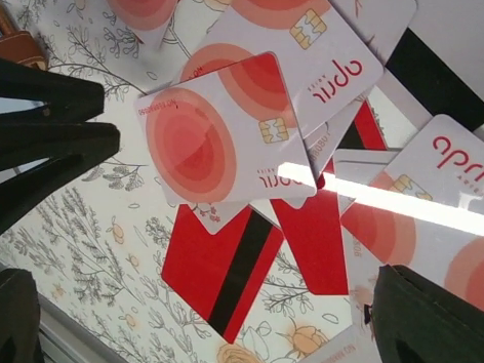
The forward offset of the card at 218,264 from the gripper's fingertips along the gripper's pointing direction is 3.6 in.
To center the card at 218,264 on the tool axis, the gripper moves 0.2 in right and 3.0 in down.
